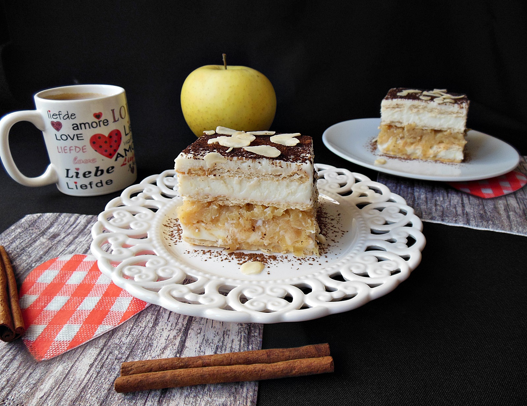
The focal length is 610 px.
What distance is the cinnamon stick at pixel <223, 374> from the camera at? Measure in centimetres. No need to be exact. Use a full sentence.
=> The cinnamon stick at pixel <223, 374> appears at a camera distance of 28 cm.
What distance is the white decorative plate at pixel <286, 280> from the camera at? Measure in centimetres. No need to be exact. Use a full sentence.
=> The white decorative plate at pixel <286, 280> appears at a camera distance of 33 cm.
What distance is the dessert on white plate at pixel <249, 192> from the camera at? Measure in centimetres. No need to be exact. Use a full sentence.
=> The dessert on white plate at pixel <249, 192> appears at a camera distance of 36 cm.
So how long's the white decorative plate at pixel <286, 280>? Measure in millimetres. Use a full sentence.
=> The physical length of the white decorative plate at pixel <286, 280> comes to roughly 182 mm.
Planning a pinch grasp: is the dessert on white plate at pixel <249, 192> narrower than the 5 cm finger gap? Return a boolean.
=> False
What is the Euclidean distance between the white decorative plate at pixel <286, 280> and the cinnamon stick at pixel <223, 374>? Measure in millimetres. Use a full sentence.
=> From the white decorative plate at pixel <286, 280> to the cinnamon stick at pixel <223, 374> it is 66 mm.
